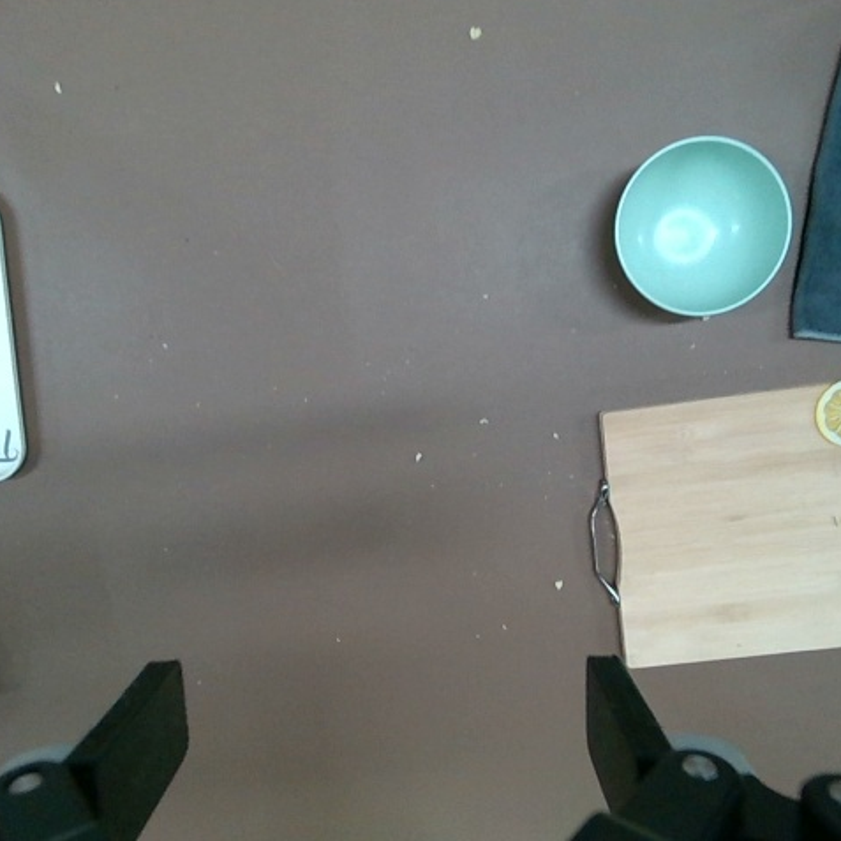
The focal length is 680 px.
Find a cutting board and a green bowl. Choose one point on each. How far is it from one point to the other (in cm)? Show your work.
Cutting board: pixel (755, 522), depth ≈ 59.2 cm
Green bowl: pixel (704, 214), depth ≈ 55.5 cm
Gap across the image ≈ 26.5 cm
Depth gap = 59.2 - 55.5 = 3.7 cm
Distance = √(gap across the image² + depth gap²) = √(26.5² + 3.7²) = 26.8 cm
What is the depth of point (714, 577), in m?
0.601
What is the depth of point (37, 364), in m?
0.616
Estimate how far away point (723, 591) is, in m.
0.602
